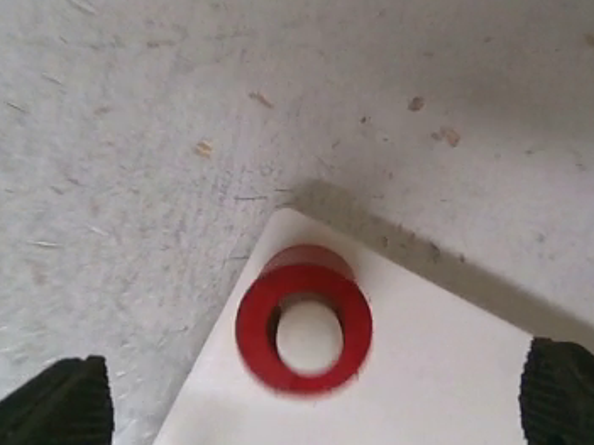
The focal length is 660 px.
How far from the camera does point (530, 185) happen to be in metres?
0.208

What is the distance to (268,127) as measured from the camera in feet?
0.672

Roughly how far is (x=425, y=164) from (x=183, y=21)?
0.291 feet

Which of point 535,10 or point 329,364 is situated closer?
point 329,364

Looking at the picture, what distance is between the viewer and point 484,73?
20.5 cm

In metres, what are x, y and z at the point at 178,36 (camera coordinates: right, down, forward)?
(-0.037, -0.059, 0.202)

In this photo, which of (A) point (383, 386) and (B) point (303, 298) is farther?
(A) point (383, 386)

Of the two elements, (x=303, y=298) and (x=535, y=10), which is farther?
(x=535, y=10)

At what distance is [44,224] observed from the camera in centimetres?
20.7

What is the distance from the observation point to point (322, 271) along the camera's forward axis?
142 millimetres

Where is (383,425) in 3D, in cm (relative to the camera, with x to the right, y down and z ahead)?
(2.6, 6.0, 20.3)

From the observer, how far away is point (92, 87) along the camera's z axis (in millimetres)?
203

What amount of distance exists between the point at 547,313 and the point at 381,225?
60 mm

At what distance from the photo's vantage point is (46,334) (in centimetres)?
20.9

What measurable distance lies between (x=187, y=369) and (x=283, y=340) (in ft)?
0.266

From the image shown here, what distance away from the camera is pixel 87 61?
7.97 inches

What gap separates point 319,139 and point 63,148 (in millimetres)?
80

